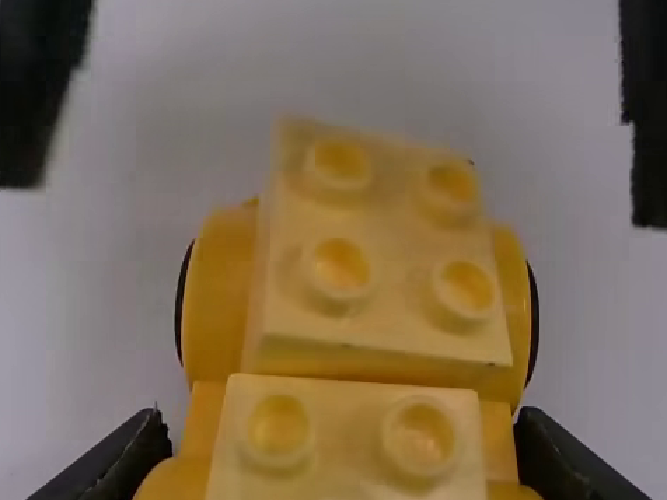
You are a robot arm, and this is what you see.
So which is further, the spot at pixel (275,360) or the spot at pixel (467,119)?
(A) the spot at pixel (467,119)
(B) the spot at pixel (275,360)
(A) the spot at pixel (467,119)
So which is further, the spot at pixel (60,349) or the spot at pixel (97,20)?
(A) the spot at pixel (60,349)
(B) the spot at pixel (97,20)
(B) the spot at pixel (97,20)
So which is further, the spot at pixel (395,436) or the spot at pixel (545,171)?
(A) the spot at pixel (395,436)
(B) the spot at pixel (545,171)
(B) the spot at pixel (545,171)
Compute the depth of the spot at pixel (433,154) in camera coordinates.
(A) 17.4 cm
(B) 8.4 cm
(B) 8.4 cm
